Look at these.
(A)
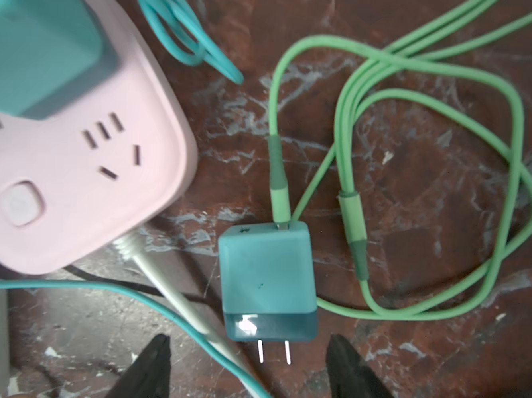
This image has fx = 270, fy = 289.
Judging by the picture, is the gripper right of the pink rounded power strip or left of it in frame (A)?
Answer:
Right
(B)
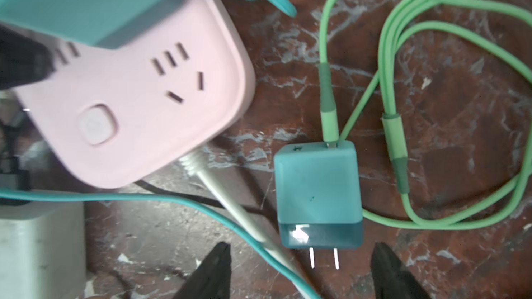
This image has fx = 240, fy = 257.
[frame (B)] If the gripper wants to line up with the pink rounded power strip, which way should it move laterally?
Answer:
Left
